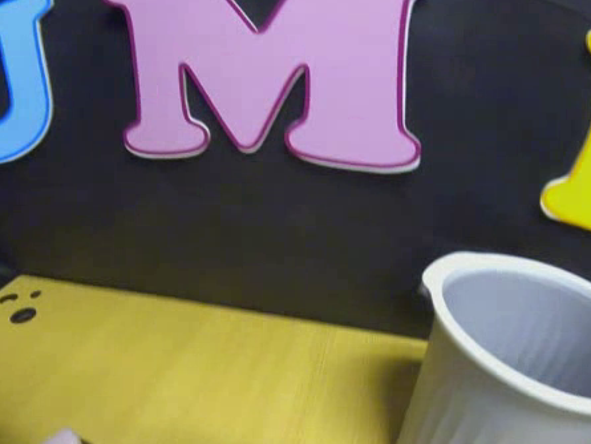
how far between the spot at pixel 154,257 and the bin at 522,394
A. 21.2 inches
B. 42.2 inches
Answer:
A. 21.2 inches
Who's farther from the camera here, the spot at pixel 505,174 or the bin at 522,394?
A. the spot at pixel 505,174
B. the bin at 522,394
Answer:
A. the spot at pixel 505,174
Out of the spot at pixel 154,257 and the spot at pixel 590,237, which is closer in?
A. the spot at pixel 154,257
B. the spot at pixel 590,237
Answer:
B. the spot at pixel 590,237
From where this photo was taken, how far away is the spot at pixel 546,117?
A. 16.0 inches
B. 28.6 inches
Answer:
A. 16.0 inches
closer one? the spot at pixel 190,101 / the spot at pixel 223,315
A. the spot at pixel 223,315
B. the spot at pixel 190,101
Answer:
B. the spot at pixel 190,101
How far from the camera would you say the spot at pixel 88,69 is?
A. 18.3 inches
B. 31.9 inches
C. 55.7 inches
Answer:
A. 18.3 inches
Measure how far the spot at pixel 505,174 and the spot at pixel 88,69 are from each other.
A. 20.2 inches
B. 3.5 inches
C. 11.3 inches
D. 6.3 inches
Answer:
A. 20.2 inches
